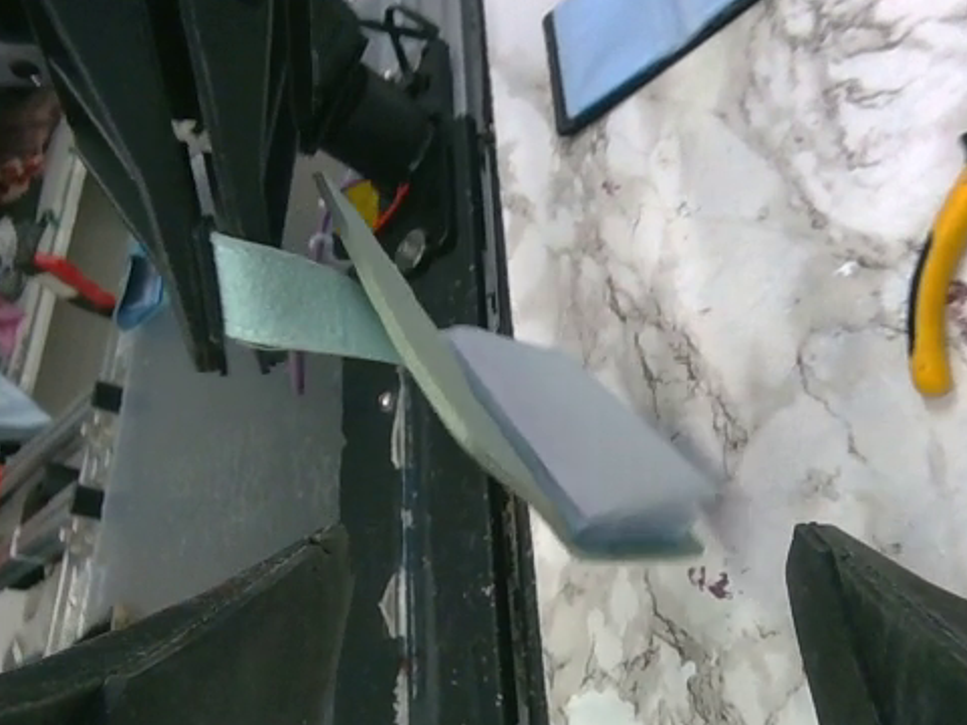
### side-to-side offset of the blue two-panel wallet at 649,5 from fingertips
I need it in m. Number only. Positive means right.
+0.032

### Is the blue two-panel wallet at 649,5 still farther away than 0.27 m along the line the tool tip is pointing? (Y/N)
Y

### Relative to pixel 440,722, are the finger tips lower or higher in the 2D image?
higher

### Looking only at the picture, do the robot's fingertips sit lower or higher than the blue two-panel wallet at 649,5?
lower

